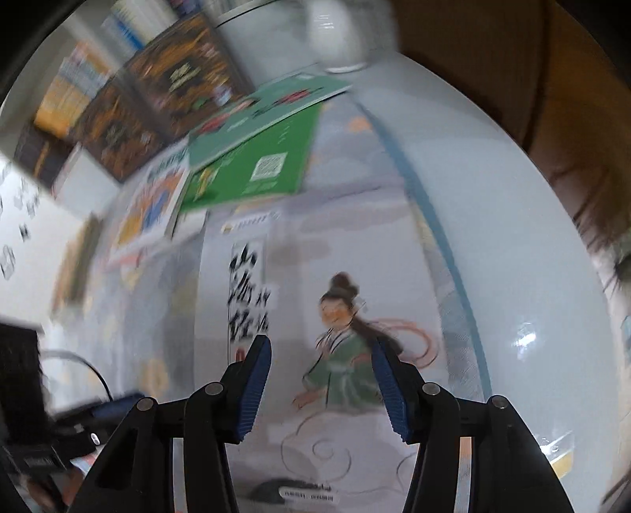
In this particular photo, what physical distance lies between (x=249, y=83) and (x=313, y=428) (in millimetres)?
506

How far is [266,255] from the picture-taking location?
187 mm

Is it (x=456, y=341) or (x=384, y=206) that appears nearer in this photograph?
(x=456, y=341)

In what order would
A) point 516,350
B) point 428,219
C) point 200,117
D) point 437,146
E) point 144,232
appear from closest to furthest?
point 516,350 → point 428,219 → point 437,146 → point 144,232 → point 200,117

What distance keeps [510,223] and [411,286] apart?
101mm

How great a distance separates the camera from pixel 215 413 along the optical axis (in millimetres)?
67

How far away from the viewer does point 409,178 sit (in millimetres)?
178

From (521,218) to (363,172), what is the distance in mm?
141

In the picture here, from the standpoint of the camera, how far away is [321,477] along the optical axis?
0.388 feet

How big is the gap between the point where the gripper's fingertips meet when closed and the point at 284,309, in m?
0.047

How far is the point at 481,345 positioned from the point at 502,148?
0.644ft

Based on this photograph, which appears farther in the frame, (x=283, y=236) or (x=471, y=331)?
(x=283, y=236)

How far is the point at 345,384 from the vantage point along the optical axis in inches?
5.38

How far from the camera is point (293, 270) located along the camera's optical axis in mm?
175

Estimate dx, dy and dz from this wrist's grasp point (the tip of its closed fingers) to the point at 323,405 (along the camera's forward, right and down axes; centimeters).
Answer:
(0.7, 0.2, 4.1)

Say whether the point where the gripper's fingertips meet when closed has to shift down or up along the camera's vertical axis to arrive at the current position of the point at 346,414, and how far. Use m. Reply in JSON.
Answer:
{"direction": "down", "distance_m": 0.044}

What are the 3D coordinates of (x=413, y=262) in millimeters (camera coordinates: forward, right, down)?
(153, 63, -11)

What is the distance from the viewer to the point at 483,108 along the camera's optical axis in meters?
0.188

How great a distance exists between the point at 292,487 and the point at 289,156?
27.7 cm

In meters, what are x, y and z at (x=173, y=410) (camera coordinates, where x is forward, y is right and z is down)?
(0.067, -0.052, 0.047)

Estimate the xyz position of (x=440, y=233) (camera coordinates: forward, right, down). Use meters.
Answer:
(0.154, 0.086, -0.033)

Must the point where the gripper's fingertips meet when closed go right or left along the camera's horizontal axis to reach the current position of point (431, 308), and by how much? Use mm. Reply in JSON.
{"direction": "right", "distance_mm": 69}

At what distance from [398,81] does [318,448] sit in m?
0.419

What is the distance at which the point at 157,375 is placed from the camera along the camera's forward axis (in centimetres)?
18.4

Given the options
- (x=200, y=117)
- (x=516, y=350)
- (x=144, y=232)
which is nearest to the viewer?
(x=516, y=350)

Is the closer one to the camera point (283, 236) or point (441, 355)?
point (441, 355)

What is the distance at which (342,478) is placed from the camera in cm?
11.5
